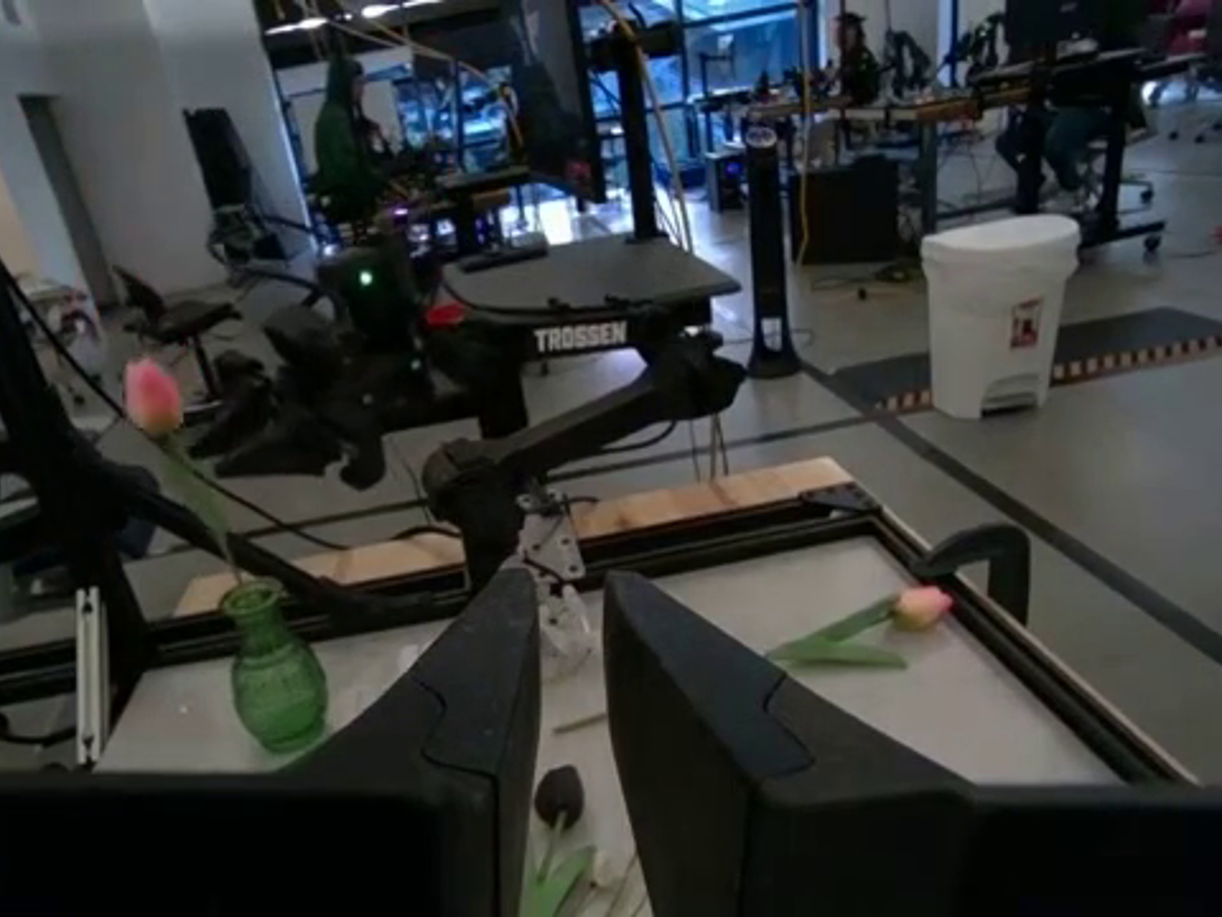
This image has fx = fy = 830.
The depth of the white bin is 8.9 feet.
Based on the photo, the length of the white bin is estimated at 2.1 feet.
